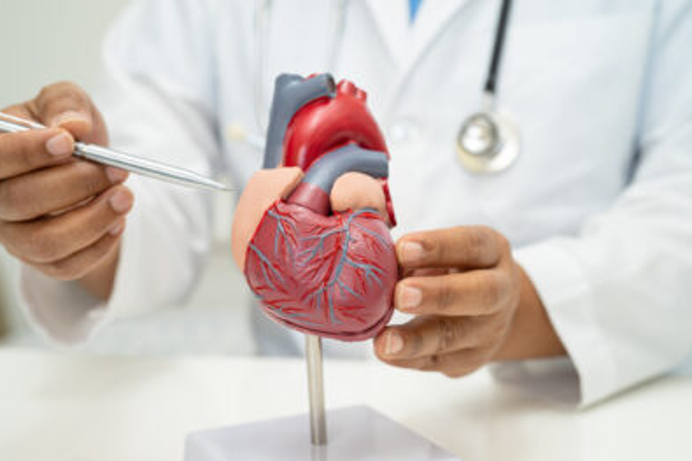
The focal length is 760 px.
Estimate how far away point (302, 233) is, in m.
0.433
